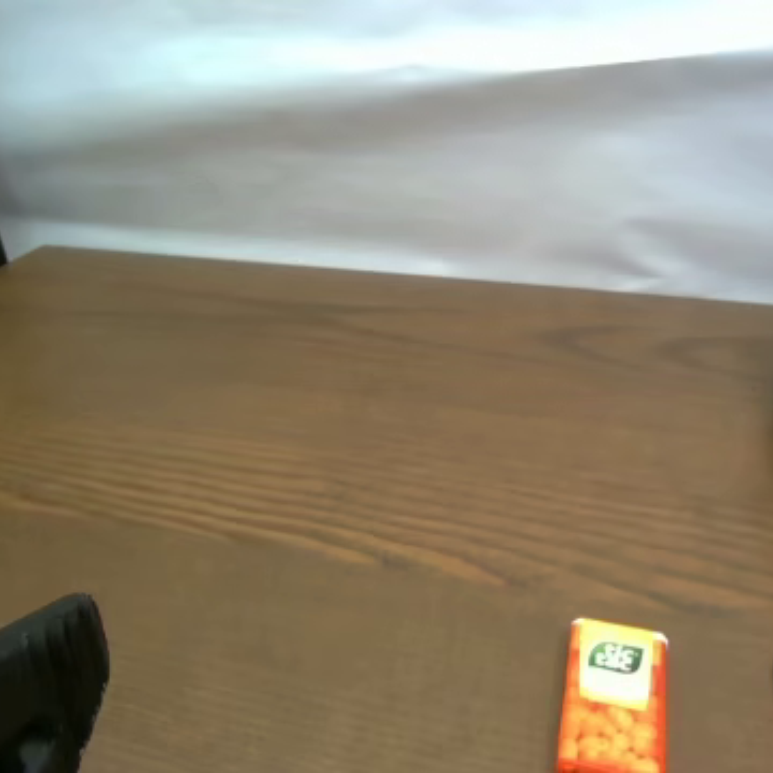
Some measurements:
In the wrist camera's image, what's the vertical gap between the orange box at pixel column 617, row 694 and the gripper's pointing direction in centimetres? A correction of 14.2 cm down.
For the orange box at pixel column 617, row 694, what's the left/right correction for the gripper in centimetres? Roughly 6.3 cm right for the orange box at pixel column 617, row 694.
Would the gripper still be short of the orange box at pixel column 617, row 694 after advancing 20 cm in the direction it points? No.
